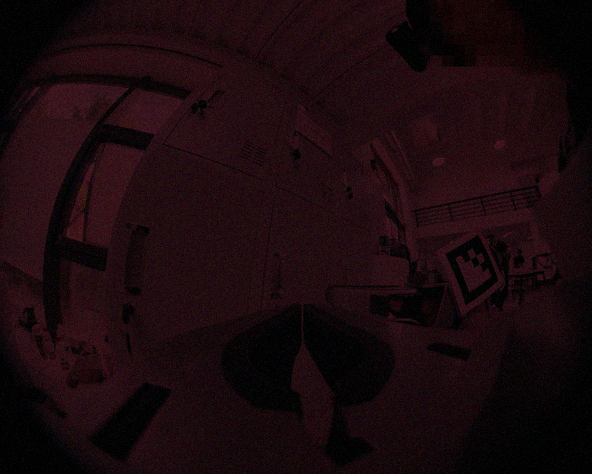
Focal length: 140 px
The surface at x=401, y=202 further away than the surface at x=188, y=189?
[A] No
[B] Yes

[B] Yes

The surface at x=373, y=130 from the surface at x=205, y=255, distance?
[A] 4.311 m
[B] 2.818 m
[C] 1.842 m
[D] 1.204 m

[C] 1.842 m

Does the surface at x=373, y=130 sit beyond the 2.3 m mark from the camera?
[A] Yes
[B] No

[B] No

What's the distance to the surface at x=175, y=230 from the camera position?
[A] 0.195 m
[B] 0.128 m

[A] 0.195 m

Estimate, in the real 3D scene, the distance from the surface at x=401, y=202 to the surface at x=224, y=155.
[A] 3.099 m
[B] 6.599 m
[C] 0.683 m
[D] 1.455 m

[B] 6.599 m

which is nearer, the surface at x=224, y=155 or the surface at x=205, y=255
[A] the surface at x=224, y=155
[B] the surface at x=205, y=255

[B] the surface at x=205, y=255

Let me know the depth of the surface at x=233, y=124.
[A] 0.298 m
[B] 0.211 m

[A] 0.298 m

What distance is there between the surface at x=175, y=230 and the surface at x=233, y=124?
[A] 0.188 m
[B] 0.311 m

[B] 0.311 m

